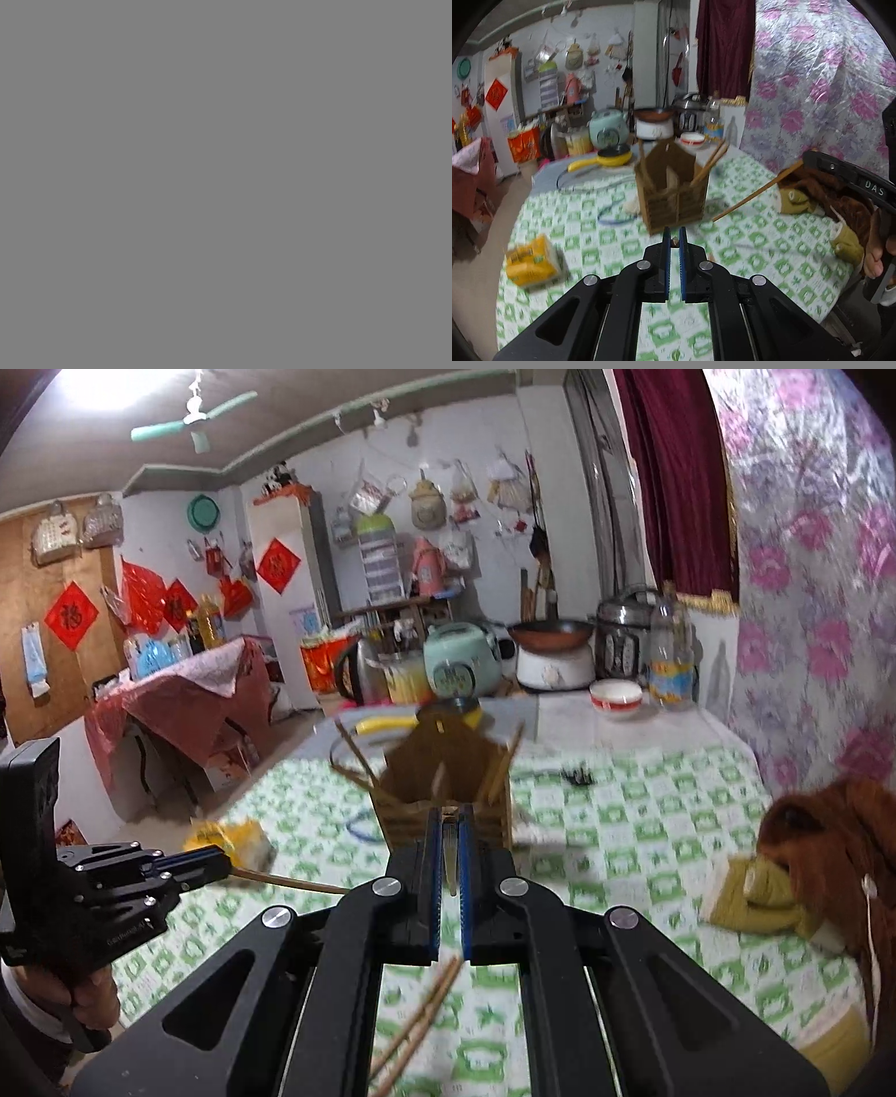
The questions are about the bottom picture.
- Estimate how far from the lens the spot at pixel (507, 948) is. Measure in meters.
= 0.065
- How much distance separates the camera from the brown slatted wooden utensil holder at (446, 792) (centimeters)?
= 37.8
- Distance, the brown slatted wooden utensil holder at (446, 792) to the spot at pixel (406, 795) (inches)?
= 2.5
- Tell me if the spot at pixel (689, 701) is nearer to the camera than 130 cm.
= yes
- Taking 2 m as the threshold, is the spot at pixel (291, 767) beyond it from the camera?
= no
